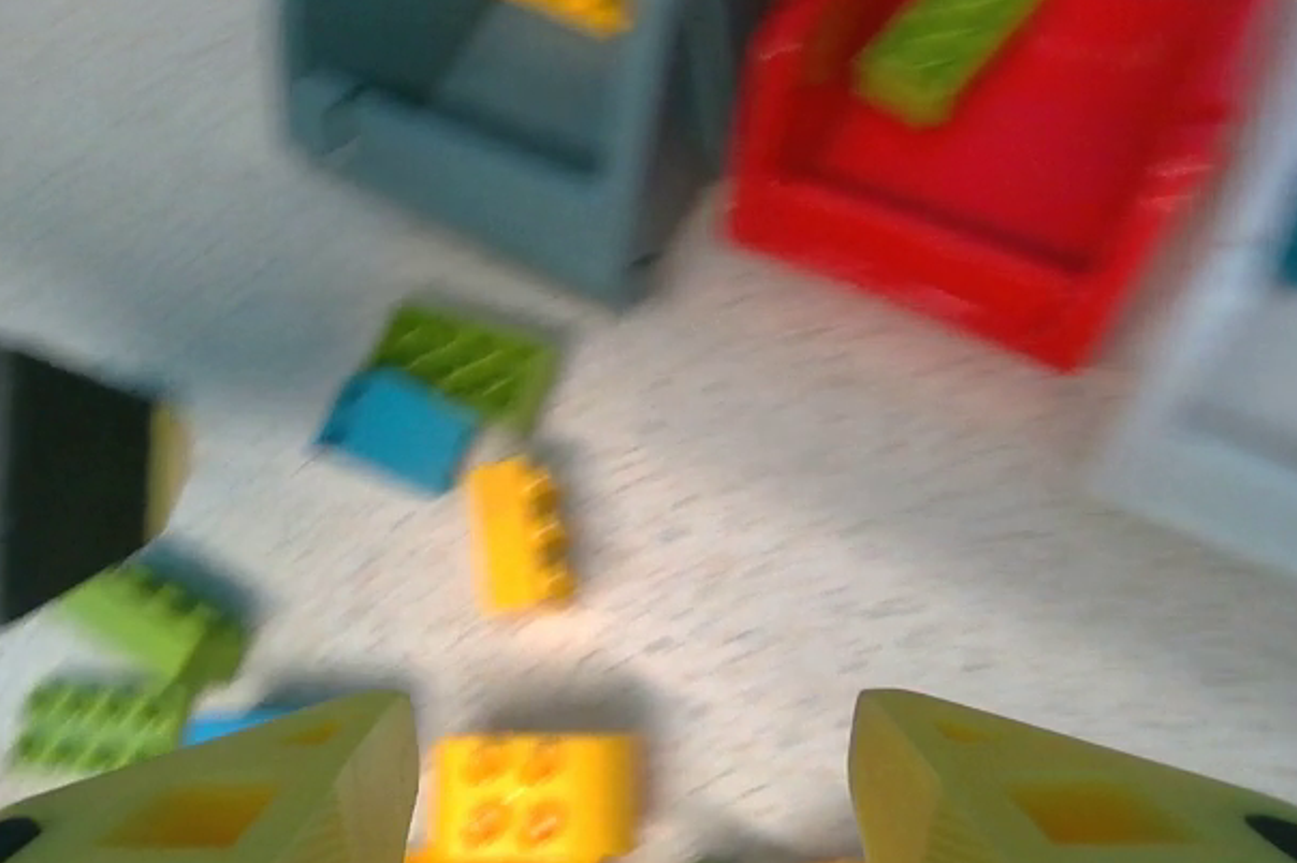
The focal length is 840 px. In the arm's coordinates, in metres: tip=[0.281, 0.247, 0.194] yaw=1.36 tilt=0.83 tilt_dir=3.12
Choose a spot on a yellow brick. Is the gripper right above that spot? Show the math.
Yellow brick: pixel (527, 793)
Spot straight below the gripper: (746, 729)
Error right in the picture ≈ -0.059 m
Error up in the picture ≈ -0.017 m
Picture right, in the arm's axes = (cos(yaw), sin(yaw)) = (cos(1.36), sin(1.36)) = (0.209, 0.978)
Picture up, in the arm's axes = (-sin(yaw), cos(yaw)) = (-0.978, 0.209)
Move = error right × picture right + error up × picture up = -0.059 × (0.209, 0.978) + (-0.017) × (-0.978, 0.209) = (0.004, -0.061) m
Goal = tip + move = (0.281, 0.247) + (0.004, -0.061) = (0.285, 0.186) m
Length of the move = √(0.004² + (-0.061)²) = 0.061 m
Lined up (within 0.02 m)? 0.061 ≥ 0.02, so no
